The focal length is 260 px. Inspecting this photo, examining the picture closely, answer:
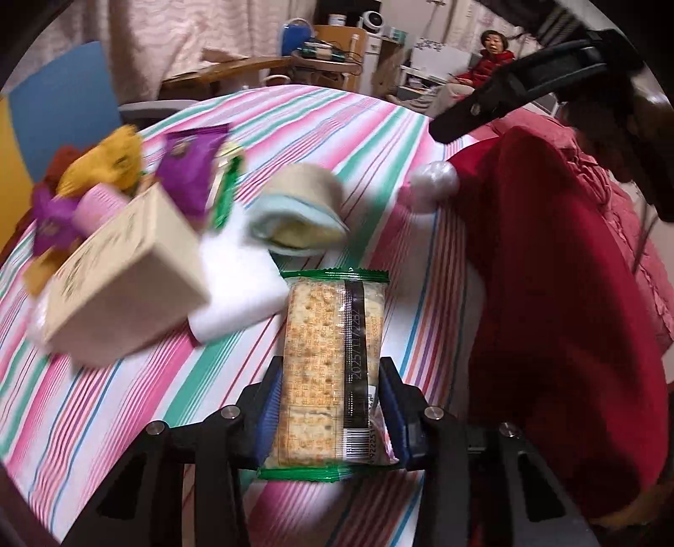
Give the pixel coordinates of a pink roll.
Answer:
[99,204]

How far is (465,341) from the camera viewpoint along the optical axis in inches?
6.04

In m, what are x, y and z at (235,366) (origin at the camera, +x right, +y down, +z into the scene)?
(-0.052, 0.039, 0.130)

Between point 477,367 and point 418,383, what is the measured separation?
0.136 feet

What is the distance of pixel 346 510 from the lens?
95 mm

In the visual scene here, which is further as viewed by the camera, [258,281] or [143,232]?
[258,281]

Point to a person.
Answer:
(489, 63)

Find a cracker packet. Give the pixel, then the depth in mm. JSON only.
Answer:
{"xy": [333, 370], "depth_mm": 109}

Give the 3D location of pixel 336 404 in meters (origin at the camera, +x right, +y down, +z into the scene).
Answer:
(0.002, 0.046, 0.100)

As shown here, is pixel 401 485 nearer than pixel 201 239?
Yes

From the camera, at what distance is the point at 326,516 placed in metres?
0.09

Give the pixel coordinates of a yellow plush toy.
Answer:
(105, 164)

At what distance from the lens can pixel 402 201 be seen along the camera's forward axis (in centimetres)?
22.7

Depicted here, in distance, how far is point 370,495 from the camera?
0.10 m

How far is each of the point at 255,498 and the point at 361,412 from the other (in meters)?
0.07

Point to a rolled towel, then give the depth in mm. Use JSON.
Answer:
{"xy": [299, 211], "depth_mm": 147}

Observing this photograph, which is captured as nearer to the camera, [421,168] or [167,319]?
[167,319]

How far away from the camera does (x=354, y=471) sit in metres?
0.09

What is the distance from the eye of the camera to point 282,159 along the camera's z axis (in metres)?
0.25

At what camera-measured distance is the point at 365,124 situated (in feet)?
1.11

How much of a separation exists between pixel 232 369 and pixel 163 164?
139 millimetres

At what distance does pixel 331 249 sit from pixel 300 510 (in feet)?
0.54

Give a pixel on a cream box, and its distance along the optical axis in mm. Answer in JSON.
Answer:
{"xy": [122, 278], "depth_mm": 93}
